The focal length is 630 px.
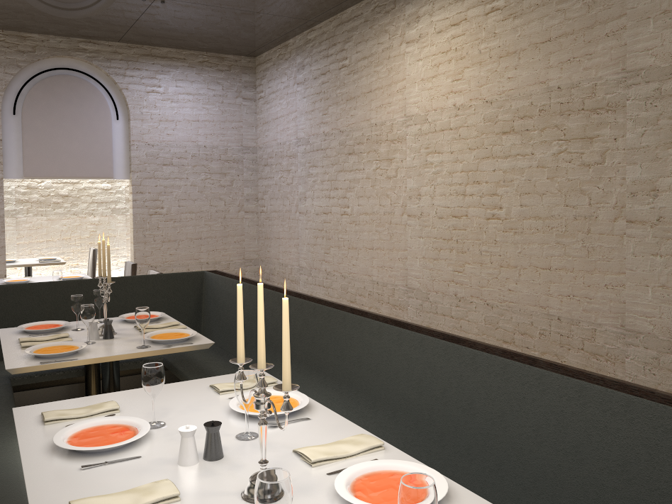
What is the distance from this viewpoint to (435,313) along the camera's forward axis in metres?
6.22

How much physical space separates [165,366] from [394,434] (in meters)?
2.32

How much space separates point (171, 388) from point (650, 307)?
10.4ft

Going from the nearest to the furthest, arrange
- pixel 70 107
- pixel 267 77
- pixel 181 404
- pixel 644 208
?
pixel 181 404 < pixel 644 208 < pixel 70 107 < pixel 267 77

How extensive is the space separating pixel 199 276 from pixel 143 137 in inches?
173

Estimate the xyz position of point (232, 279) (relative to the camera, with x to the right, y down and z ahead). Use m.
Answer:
(-0.79, 0.21, 4.81)

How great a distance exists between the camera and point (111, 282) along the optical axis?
3.87 m

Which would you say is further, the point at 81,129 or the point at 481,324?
the point at 81,129

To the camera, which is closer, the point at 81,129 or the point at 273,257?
the point at 81,129

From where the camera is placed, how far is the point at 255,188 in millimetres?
9937

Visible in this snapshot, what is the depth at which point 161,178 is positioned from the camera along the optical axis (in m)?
9.20

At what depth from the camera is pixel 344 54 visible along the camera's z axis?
7.46 meters

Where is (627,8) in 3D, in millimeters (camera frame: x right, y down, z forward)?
(1988, -1656, 4209)

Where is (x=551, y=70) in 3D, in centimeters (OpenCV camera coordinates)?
(167, -140, 480)

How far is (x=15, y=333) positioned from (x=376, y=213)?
4002 millimetres

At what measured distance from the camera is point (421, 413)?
2.77 meters

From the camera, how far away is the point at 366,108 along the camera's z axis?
7.09 metres

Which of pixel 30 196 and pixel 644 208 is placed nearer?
pixel 644 208

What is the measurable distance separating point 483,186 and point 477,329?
4.24 feet

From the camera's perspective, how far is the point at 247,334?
4527 millimetres

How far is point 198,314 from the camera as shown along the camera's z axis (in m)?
5.38

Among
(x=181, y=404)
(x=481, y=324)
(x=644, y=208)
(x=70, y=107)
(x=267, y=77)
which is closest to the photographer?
(x=181, y=404)

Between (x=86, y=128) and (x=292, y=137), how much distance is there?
2.88 meters
